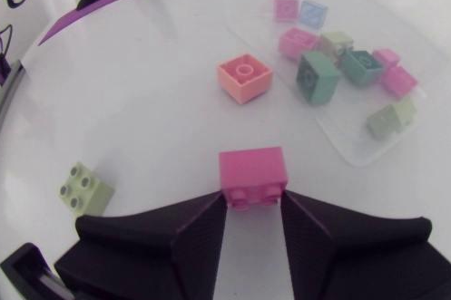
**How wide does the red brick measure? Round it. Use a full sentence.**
The real width of the red brick is roughly 4 cm.

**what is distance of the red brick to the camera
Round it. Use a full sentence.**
The distance from the camera to the red brick is 14 cm.

